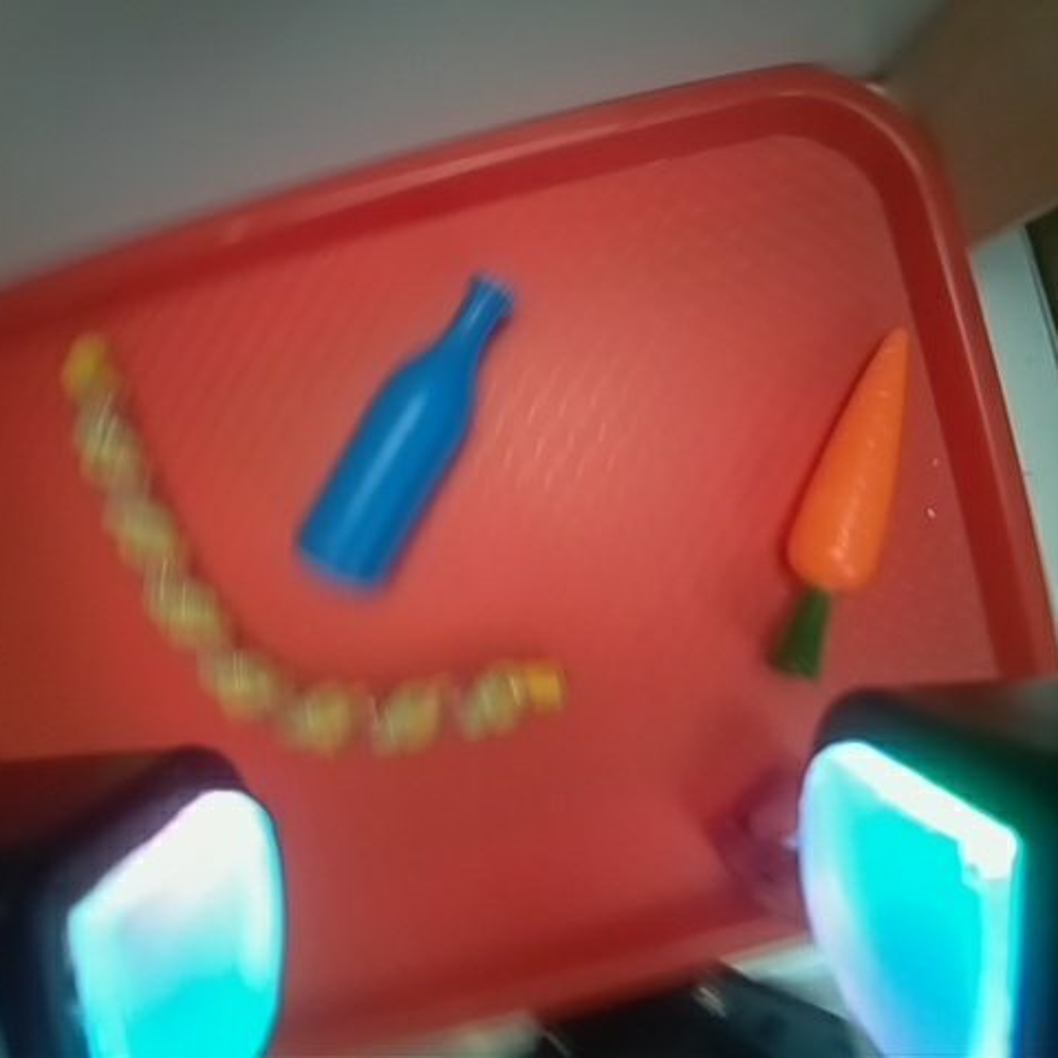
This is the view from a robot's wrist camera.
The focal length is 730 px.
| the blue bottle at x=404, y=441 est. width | 3.1 cm |
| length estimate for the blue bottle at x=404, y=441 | 10.9 cm |
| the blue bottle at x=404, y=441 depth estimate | 23.2 cm |
